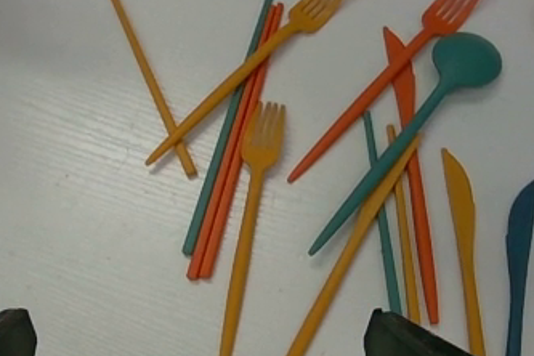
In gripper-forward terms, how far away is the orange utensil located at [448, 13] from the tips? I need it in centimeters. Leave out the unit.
28.2

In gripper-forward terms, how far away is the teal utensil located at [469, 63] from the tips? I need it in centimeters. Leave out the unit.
24.4

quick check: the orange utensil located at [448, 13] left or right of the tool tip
right

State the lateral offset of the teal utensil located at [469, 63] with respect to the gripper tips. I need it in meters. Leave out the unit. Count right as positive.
0.162

